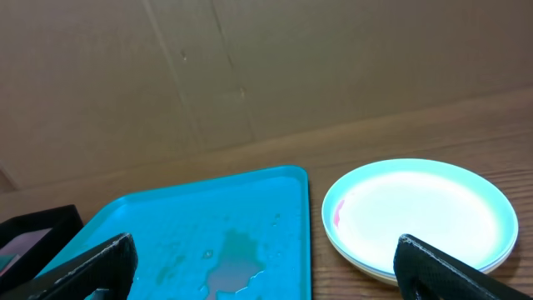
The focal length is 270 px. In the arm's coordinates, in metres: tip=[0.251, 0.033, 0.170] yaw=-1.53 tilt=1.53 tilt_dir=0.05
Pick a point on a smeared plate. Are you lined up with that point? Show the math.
Smeared plate: pixel (422, 198)
Where the gripper would land if lowered vertically: below the picture
Offset right in the picture ≈ 0.149 m
Offset up in the picture ≈ 0.198 m
Picture right, in the arm's axes = (cos(yaw), sin(yaw)) = (cos(-1.53), sin(-1.53)) = (0.041, -0.999)
Picture up, in the arm's axes = (-sin(yaw), cos(yaw)) = (0.999, 0.041)
Move = offset right × picture right + offset up × picture up = 0.149 × (0.041, -0.999) + 0.198 × (0.999, 0.041) = (0.204, -0.141) m
Goal = tip + move = (0.251, 0.033) + (0.204, -0.141) = (0.455, -0.108) m
Length of the move = √(0.204² + (-0.141)²) = 0.248 m
Lined up (within 0.02 m)? 0.248 ≥ 0.02, so no
